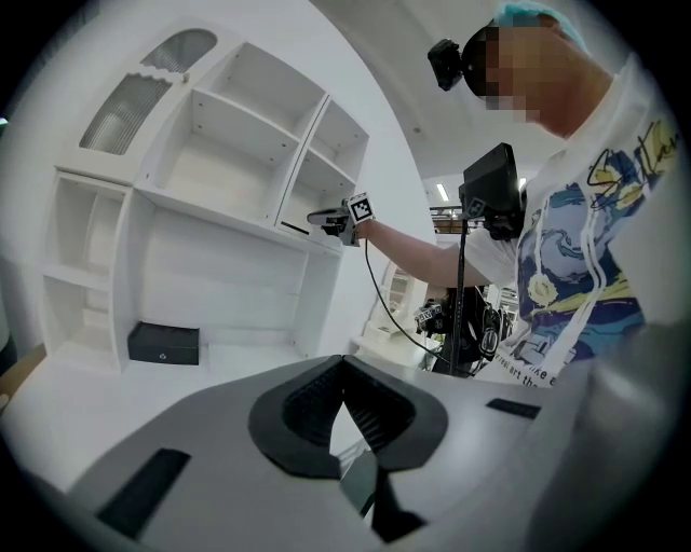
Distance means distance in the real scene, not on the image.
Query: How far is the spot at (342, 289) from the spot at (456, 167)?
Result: Approximately 15.7 feet.
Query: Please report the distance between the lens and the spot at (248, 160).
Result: Approximately 1.7 feet.
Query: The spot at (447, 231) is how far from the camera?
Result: Approximately 12.8 feet.
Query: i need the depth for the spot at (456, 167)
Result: Approximately 11.0 feet.
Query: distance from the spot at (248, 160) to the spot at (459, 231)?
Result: Approximately 15.4 feet.
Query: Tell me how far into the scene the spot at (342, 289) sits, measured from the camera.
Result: Approximately 3.4 feet.
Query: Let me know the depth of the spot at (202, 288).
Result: Approximately 1.7 feet.
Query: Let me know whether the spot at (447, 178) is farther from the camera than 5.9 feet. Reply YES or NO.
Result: YES.
